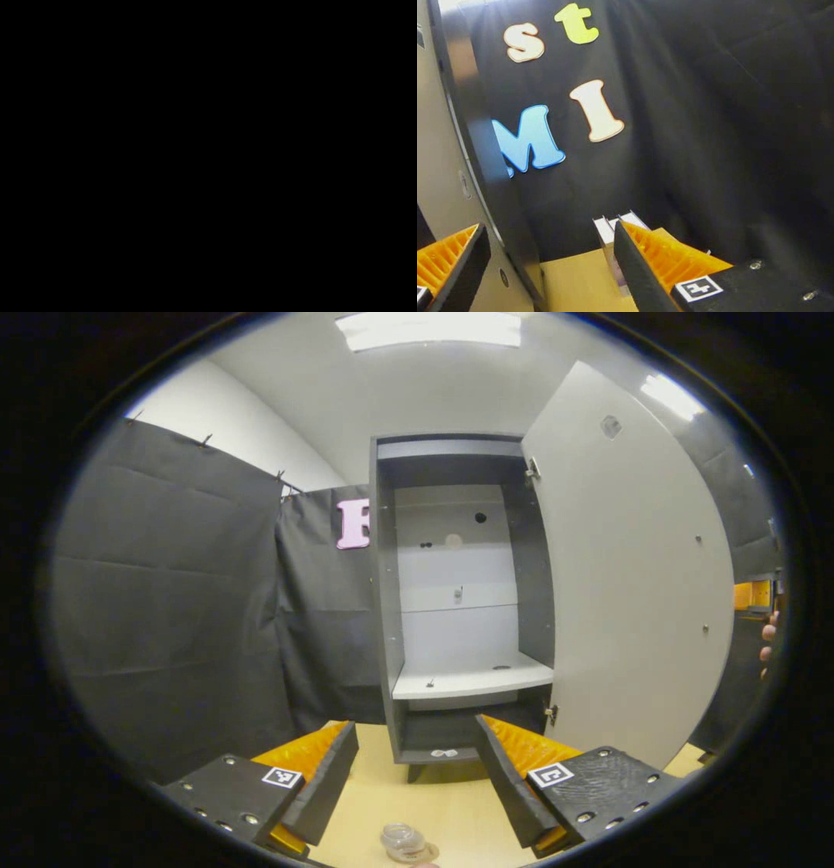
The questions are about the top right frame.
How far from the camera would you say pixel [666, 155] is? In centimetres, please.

106.0 centimetres

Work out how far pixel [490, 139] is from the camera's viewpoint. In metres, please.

0.506 metres

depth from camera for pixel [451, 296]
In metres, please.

0.072 metres

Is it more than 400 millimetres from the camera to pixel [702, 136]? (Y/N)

Y

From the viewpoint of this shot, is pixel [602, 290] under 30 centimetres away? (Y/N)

N

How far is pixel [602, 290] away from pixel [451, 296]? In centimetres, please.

65.9 centimetres

